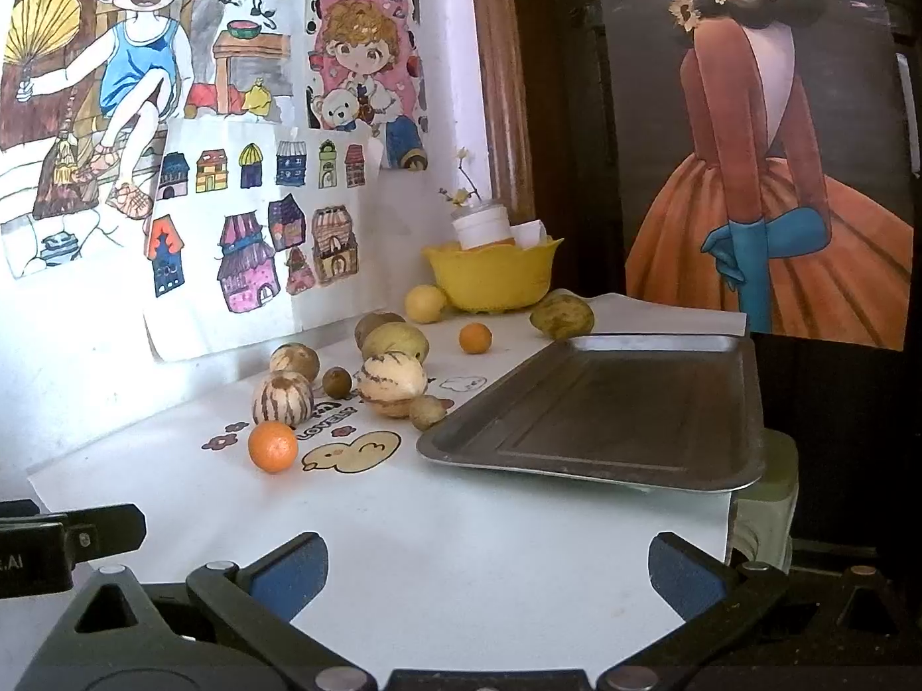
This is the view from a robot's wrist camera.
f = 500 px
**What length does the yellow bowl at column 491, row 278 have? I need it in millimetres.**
167 millimetres

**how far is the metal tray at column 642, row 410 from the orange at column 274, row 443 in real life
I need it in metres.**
0.257 metres

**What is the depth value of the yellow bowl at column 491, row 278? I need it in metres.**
0.668 metres

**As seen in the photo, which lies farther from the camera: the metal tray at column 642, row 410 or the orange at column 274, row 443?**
the metal tray

